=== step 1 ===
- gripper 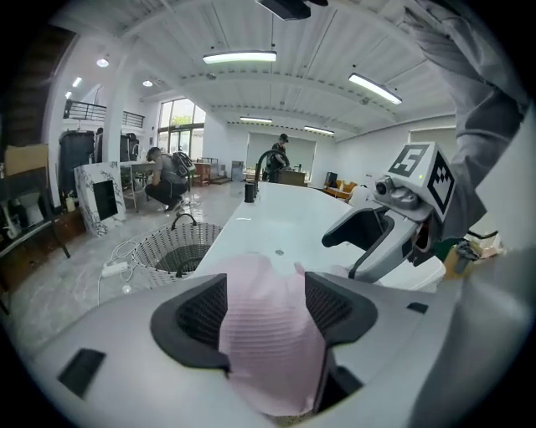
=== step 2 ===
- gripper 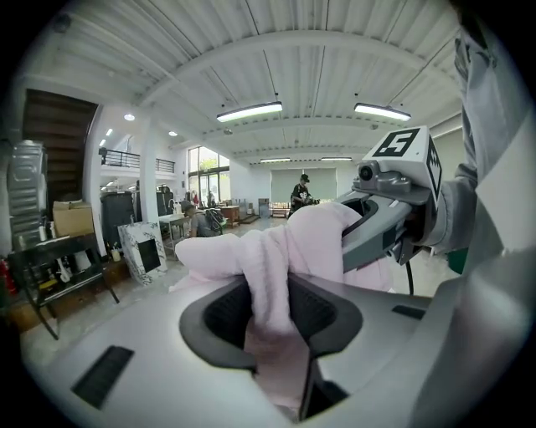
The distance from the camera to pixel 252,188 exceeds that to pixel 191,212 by 326 cm.
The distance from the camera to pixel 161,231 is 216 cm.
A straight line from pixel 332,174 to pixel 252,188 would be 342 cm long.
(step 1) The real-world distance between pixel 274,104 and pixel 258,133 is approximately 177 cm.
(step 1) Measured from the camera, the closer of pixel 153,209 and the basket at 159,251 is the basket at 159,251.
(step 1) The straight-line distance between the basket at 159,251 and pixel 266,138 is 567 cm.
